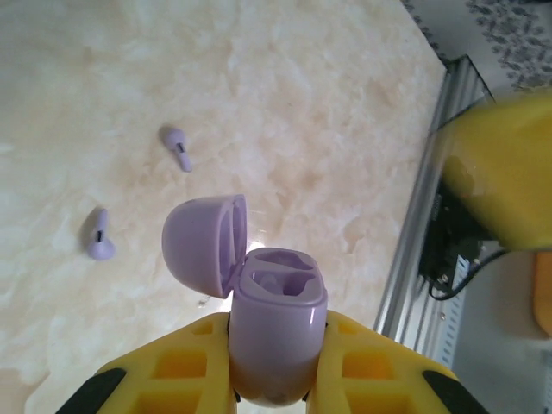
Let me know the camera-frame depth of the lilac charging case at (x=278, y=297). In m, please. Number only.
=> 0.070
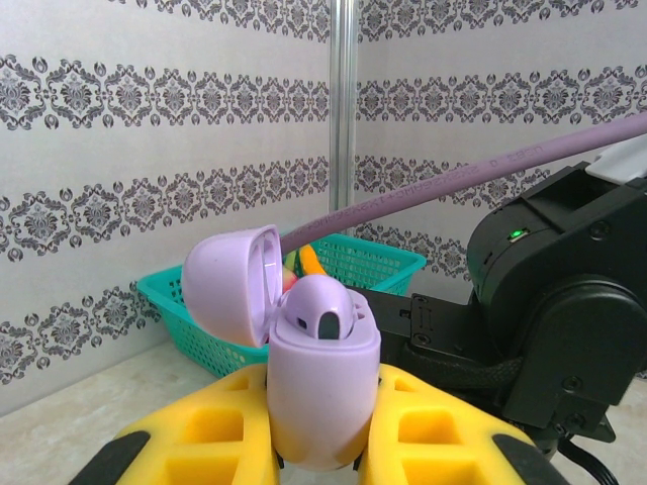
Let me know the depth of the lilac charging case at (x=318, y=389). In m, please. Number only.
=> 0.065
